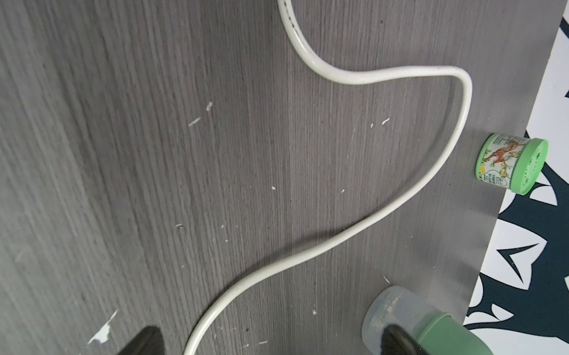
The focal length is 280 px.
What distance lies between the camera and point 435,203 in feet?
1.155

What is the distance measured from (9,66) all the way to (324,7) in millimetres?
157

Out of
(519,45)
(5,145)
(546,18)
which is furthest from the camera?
(546,18)

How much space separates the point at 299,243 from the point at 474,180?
1.039 feet

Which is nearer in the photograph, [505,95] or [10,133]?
[10,133]

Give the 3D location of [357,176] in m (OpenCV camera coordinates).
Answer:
(0.061, 0.000, 0.241)

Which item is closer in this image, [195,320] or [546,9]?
[195,320]

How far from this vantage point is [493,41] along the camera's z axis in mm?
316

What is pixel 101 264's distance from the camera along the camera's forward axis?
133mm

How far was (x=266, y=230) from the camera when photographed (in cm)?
19.4

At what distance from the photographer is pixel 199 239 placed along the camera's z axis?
0.536 feet

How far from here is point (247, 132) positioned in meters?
0.163

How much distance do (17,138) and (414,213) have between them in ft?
1.118

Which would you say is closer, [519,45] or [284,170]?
[284,170]

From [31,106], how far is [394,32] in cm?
22.6

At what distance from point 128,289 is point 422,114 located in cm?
27.4

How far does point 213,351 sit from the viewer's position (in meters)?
0.196

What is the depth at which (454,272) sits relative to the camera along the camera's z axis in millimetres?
479

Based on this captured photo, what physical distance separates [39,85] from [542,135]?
2.092 feet

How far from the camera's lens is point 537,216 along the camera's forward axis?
51.6 cm

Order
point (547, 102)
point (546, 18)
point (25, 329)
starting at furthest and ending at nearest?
1. point (547, 102)
2. point (546, 18)
3. point (25, 329)

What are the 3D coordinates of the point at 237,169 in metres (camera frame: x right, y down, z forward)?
(-0.029, -0.004, 0.166)

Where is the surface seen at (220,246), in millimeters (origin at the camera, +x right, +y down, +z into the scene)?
(-41, 41, 174)
